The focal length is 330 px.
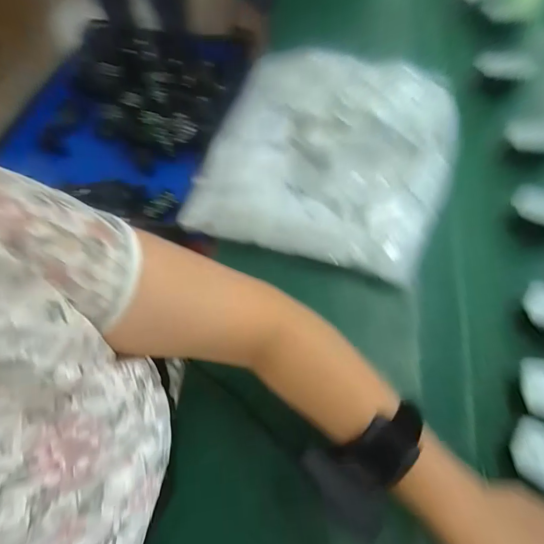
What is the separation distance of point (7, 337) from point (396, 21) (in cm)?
151.5

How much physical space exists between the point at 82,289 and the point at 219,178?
294 millimetres

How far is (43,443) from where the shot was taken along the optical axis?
5.89 inches

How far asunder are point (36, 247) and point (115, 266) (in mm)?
40

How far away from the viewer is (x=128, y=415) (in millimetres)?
177

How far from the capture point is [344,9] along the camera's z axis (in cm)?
122.8

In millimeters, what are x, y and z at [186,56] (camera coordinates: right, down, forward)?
(-211, -525, 822)

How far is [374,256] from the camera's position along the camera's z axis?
384 millimetres

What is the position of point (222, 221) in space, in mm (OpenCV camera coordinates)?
(-61, -62, 407)

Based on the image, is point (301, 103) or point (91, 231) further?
point (301, 103)

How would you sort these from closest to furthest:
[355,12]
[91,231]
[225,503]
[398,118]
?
[91,231], [225,503], [398,118], [355,12]

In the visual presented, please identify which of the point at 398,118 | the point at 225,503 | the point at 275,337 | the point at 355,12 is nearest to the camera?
the point at 275,337

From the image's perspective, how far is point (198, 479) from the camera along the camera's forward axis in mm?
381

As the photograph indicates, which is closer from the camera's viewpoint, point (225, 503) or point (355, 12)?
point (225, 503)

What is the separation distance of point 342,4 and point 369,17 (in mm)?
109

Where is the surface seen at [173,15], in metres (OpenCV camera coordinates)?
(-0.407, -1.057, 1.391)

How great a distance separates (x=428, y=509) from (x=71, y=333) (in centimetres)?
25.2

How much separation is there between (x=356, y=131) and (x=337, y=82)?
71mm

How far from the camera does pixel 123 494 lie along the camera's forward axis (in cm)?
18.5

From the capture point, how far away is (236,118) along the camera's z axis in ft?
1.50

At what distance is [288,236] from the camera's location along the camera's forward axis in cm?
40.1

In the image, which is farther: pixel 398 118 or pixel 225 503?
pixel 398 118

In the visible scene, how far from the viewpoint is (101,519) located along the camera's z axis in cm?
17.4
